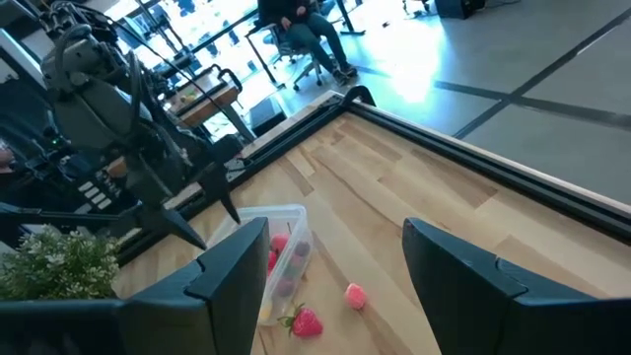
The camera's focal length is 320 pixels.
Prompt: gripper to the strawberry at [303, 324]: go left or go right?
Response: The strawberry at [303, 324]? left.

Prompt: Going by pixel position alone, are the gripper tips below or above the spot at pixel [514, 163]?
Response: The gripper tips appear below the spot at pixel [514, 163] in the picture.

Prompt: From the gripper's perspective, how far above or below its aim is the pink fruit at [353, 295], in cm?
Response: 19.7 centimeters down relative to the gripper axis.

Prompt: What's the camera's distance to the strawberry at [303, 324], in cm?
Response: Its depth is about 36.5 centimeters.

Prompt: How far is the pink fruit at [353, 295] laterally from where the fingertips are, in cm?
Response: About 3.4 centimeters right.

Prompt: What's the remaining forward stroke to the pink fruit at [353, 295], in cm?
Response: Roughly 20.0 centimeters.

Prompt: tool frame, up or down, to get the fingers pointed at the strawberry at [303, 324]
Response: You'd move down.

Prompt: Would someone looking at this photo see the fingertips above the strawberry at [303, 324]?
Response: Yes.

